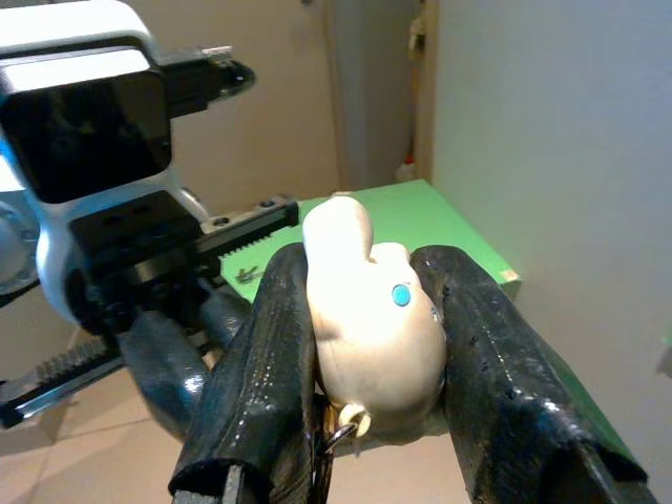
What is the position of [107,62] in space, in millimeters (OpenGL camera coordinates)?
(-57, 48, -109)

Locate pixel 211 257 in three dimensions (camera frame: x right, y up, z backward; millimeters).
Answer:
(-41, -3, -149)

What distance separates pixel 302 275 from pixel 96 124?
3.03 inches

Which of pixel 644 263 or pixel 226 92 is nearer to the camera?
pixel 226 92

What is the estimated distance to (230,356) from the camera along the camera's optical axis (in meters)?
0.06

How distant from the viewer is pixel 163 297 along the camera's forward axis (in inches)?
5.18

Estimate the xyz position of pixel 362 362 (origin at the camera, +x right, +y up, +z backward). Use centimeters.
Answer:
(0.6, -1.9, -6.9)

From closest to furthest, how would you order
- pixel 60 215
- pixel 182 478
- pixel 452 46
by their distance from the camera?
pixel 182 478 < pixel 60 215 < pixel 452 46

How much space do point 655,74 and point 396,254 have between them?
51.1 cm

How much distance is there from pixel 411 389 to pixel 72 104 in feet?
0.34

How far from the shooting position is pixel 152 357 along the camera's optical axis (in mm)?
110

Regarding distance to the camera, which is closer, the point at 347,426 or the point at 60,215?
the point at 347,426

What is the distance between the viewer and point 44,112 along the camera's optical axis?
0.341 feet

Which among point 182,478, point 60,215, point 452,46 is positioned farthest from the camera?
point 452,46

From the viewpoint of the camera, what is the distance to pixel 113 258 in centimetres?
12.8

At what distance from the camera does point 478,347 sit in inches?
2.54

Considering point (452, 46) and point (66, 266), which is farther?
point (452, 46)

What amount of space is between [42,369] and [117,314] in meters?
0.04

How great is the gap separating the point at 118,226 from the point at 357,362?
0.10 m

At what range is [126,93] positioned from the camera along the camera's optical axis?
11.3 cm

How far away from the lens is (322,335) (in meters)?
0.07

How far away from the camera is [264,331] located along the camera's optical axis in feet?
0.22

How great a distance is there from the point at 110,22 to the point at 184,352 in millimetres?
91
